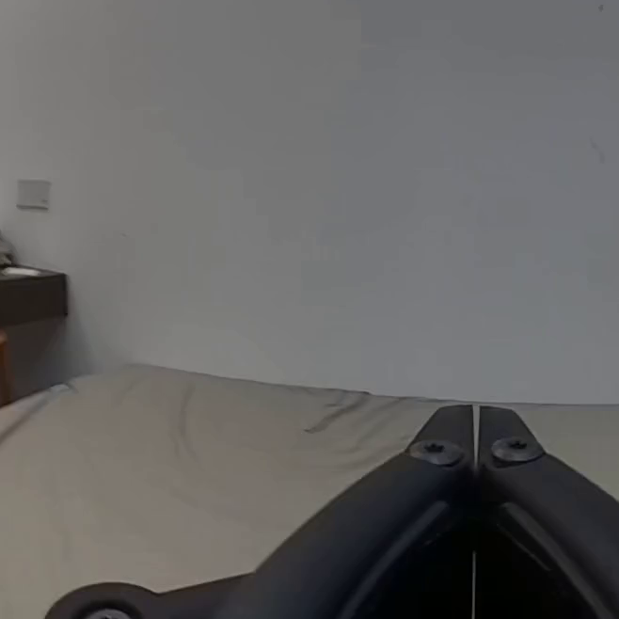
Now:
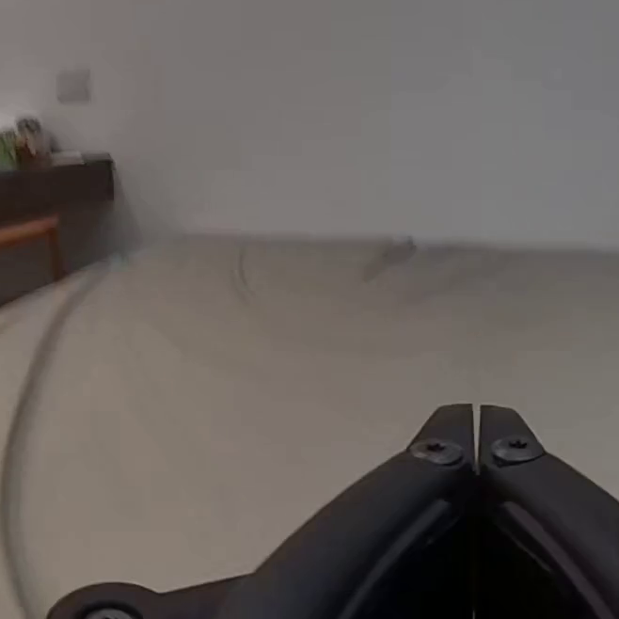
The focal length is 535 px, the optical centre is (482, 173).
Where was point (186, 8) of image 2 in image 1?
[144, 131]
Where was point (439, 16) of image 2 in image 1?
[396, 155]
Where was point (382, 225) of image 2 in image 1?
[334, 372]
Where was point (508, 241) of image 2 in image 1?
[467, 394]
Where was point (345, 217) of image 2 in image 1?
[296, 362]
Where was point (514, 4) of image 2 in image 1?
[474, 143]
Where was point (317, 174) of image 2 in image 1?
[267, 315]
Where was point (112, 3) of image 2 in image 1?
[74, 116]
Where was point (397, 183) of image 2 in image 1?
[349, 330]
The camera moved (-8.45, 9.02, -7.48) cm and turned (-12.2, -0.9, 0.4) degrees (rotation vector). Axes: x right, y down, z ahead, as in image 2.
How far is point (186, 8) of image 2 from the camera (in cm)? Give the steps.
Match in image 1: (144, 131)
Lens distortion: too large to triangulate
Depth ≈ 142.2 cm
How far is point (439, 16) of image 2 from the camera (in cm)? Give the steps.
Match in image 1: (396, 155)
Lens distortion: small
Without the rotation = (396, 155) rotated by (12.2, 0.9, -0.4) degrees = (402, 39)
Disparity in x = 402 − 439 = -37 px
Pixels from centre = 402 − 482 = -80 px
Depth = (focal length × move right − pixels from centre × move ahead) ÷ disparity = (535 × (-8.45) − (-80) × (-7.48)) ÷ (-37) = (-4520.75 − 598.4) ÷ (-37) = -5119.15 ÷ (-37) = 138.4 cm
